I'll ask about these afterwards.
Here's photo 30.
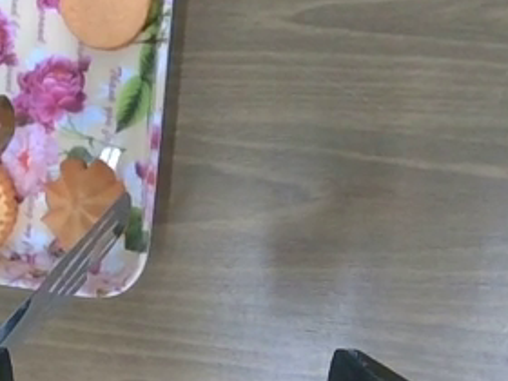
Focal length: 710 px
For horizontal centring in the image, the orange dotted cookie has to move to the right.
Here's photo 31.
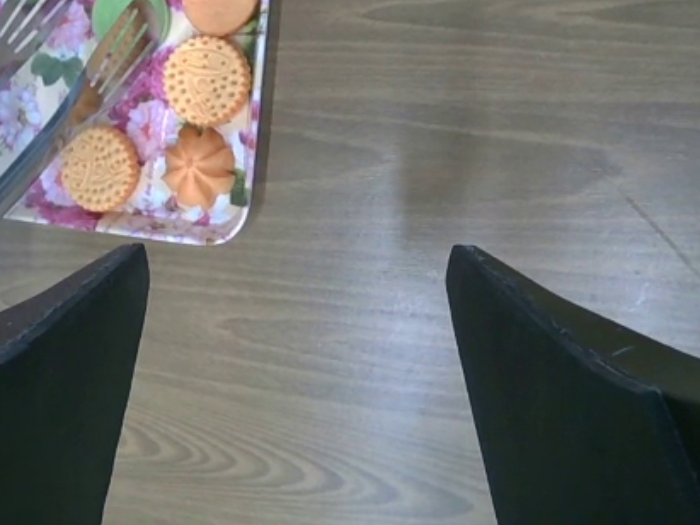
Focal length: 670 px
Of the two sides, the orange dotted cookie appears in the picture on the left.
